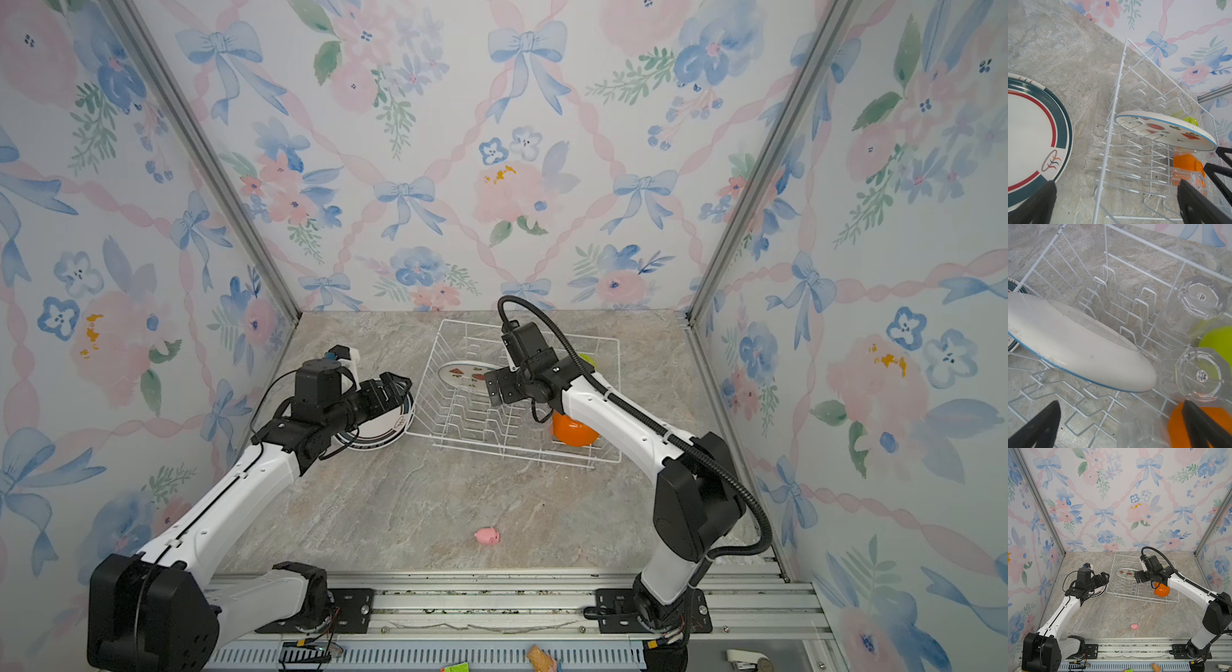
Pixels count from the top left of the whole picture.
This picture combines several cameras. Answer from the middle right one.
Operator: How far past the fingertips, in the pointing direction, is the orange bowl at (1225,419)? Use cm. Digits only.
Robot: 4.3
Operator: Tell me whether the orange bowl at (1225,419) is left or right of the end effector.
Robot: right
